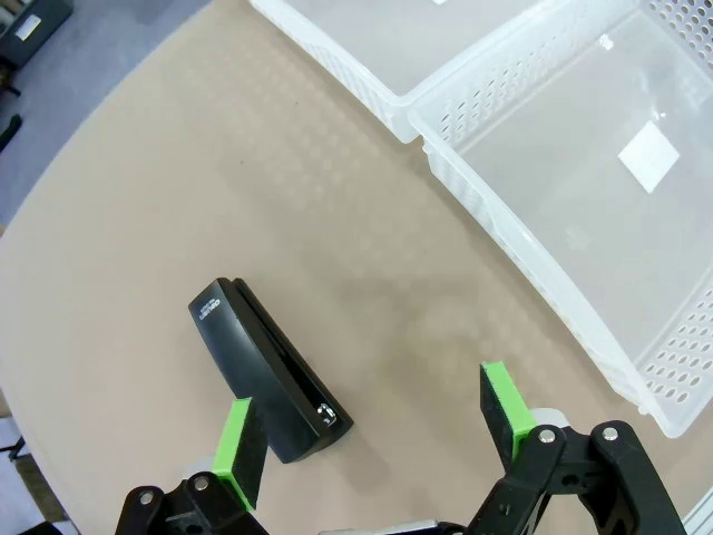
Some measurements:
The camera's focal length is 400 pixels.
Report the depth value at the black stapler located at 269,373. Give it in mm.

204

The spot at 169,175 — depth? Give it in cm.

28

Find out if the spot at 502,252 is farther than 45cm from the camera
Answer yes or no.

No.

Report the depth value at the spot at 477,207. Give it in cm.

20

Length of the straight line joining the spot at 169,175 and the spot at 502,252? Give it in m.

0.24

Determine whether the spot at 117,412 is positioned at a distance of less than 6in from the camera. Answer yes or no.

No.

